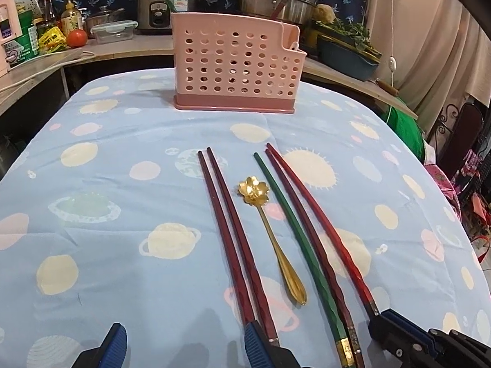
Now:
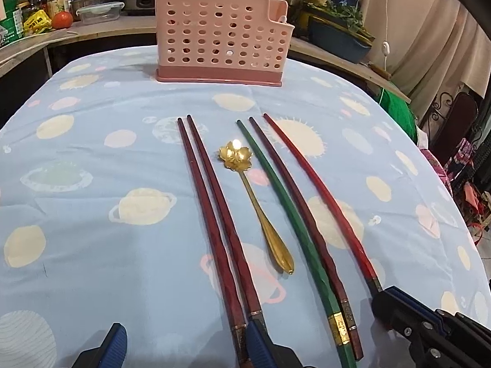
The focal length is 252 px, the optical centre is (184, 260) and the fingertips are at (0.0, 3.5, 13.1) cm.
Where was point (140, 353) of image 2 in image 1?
out of view
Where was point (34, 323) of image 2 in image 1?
[70, 348]
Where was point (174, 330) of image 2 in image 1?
[199, 355]
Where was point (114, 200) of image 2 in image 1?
[143, 234]
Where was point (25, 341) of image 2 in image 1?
[59, 363]
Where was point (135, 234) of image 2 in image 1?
[164, 267]
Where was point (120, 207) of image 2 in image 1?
[149, 241]
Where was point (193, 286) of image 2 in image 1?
[218, 316]
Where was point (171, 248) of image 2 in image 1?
[197, 282]
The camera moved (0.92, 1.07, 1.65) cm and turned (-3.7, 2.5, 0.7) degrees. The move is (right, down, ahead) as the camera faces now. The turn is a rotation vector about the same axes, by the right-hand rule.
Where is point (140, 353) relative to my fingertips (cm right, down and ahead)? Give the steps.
Same point in image 1: out of view, so can't triangulate
Depth by eye ≈ 12.3 cm
Right of the camera ≈ -2.3 cm
Down from the camera ≈ 4.8 cm
From the fingertips = (right, down, depth) − fingertips = (-2.3, 4.8, 12.3) − (0.0, 3.5, 13.1) = (-2.3, 1.3, -0.8) cm
Between the fingers? maybe
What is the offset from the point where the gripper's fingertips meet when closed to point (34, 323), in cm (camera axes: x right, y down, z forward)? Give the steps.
Same point in image 1: (70, 348)
Lens distortion: too large to triangulate
Depth by eye ≈ 12.5 cm
Right of the camera ≈ -8.8 cm
Down from the camera ≈ 3.7 cm
From the fingertips = (right, down, depth) − fingertips = (-8.8, 3.7, 12.5) − (0.0, 3.5, 13.1) = (-8.8, 0.2, -0.6) cm
Between the fingers? no
